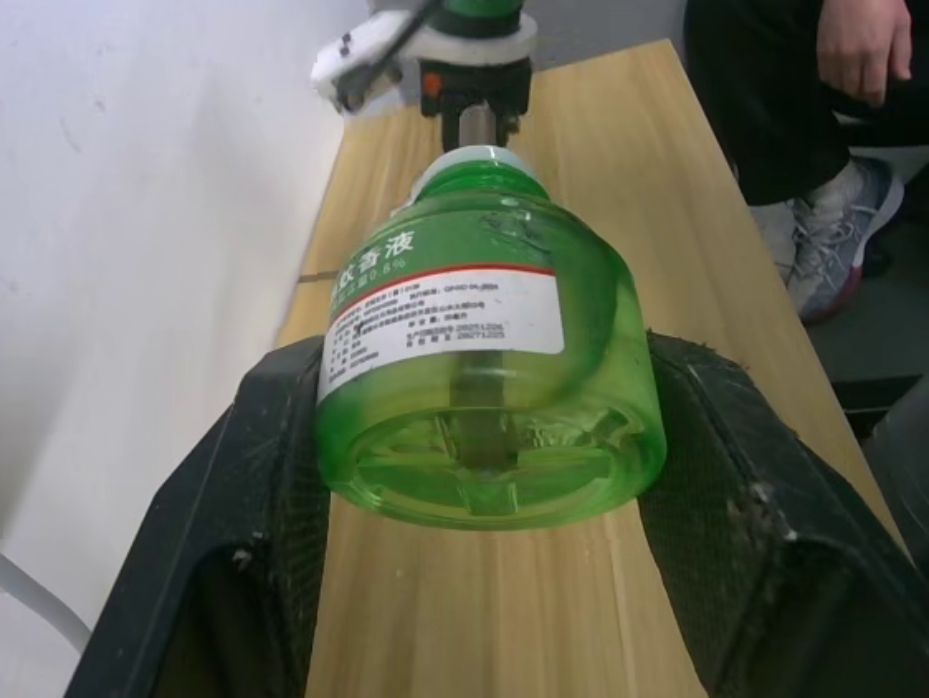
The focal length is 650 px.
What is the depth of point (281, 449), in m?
0.067
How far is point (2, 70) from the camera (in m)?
0.249
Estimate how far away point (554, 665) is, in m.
0.254
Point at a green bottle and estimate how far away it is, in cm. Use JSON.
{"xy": [486, 401], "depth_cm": 6.7}
